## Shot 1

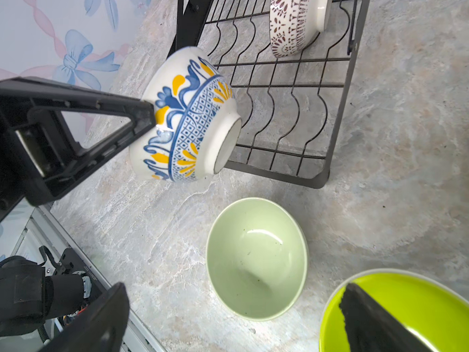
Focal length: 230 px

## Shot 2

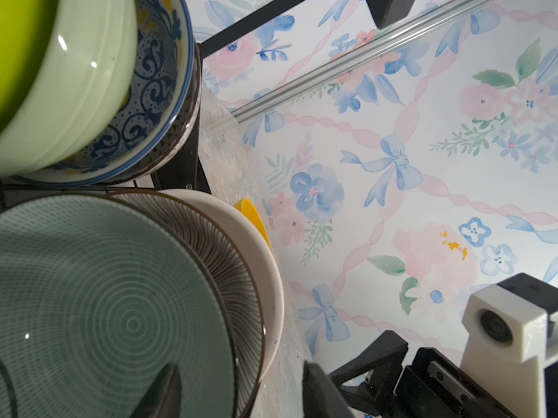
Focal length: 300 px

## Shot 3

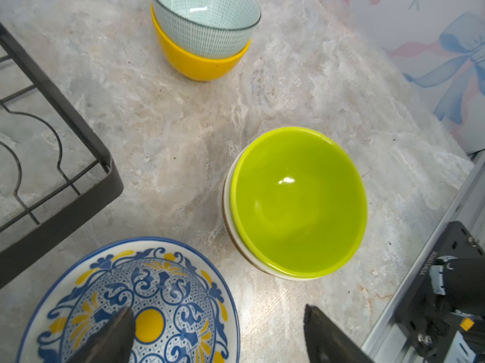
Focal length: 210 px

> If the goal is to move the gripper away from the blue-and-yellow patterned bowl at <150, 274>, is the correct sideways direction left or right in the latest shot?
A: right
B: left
A
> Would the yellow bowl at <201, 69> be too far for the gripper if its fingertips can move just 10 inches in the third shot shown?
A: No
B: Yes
A
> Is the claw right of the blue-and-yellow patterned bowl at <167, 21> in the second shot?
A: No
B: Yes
B
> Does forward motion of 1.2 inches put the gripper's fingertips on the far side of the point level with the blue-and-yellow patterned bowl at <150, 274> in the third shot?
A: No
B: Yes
A
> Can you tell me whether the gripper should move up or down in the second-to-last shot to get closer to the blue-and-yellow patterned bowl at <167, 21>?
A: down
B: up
B
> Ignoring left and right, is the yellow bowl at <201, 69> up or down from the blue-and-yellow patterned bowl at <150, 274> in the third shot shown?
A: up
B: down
A
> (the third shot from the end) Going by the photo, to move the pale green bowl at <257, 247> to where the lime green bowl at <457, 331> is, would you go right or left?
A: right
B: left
A
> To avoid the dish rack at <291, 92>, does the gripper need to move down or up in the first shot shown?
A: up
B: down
B
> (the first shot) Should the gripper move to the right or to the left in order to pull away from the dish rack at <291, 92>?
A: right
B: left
B
